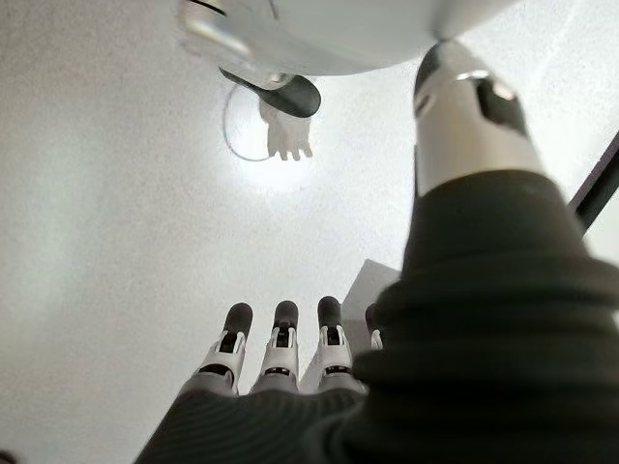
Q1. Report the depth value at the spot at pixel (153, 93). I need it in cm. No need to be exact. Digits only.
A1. 56

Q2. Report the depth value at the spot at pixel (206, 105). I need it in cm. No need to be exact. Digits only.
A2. 57

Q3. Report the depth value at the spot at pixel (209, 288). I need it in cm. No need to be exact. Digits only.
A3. 73

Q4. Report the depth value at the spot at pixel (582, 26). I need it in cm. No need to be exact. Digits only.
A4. 61

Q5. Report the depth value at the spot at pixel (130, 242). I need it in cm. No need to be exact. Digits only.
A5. 66

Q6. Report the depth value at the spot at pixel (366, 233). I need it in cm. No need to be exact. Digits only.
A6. 71

